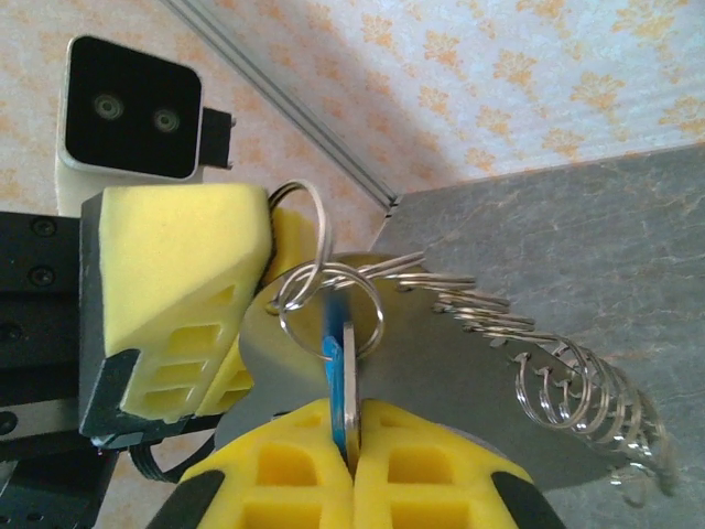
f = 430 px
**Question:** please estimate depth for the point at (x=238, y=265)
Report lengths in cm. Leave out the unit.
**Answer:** 7.7

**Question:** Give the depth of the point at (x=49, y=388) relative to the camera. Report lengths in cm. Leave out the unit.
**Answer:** 12.2

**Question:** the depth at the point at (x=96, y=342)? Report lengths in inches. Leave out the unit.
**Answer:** 3.4

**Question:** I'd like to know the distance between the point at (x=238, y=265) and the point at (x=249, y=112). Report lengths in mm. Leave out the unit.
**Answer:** 784

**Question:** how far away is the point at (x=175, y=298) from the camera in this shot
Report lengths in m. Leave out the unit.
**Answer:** 0.078

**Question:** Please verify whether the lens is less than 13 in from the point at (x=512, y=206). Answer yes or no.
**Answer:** no

